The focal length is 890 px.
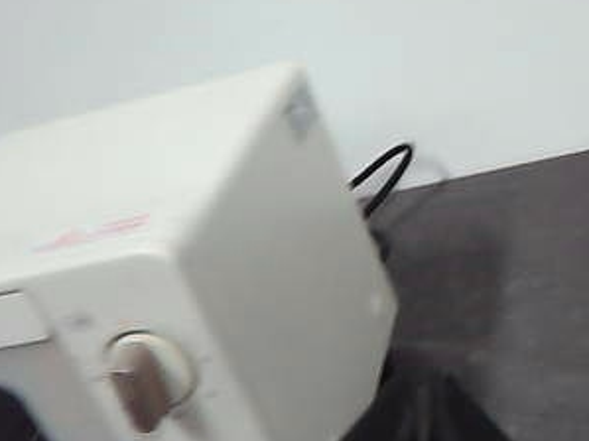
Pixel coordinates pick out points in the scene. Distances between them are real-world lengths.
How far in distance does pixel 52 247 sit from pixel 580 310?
31.8cm

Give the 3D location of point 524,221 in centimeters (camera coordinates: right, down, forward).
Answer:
(17.0, 0.1, 64.4)

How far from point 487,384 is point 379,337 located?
6.8cm

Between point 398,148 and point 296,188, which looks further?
point 398,148

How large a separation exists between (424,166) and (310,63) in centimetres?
12.9

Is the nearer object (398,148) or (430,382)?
(430,382)

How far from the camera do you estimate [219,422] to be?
369 mm

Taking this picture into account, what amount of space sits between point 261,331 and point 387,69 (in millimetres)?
381

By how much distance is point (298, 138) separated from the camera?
466 mm

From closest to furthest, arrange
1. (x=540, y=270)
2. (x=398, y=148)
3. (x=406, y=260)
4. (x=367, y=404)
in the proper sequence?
(x=367, y=404) < (x=540, y=270) < (x=406, y=260) < (x=398, y=148)

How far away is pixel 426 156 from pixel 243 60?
17.1cm

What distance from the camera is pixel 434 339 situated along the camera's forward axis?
0.561 metres

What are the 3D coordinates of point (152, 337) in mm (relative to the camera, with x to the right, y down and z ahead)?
(-53, 44, 349)

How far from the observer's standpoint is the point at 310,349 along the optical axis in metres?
0.424

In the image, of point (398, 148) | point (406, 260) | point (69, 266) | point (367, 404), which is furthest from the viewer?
point (398, 148)

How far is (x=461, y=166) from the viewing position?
0.738 meters

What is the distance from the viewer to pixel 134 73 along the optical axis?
2.518ft

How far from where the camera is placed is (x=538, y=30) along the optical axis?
0.664 m

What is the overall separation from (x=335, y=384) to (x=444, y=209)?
29.3 centimetres

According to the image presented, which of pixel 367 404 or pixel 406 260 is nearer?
pixel 367 404

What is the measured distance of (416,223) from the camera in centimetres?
70.1

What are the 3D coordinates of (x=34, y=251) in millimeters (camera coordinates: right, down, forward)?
(-101, 12, 367)

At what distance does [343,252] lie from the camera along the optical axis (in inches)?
19.46
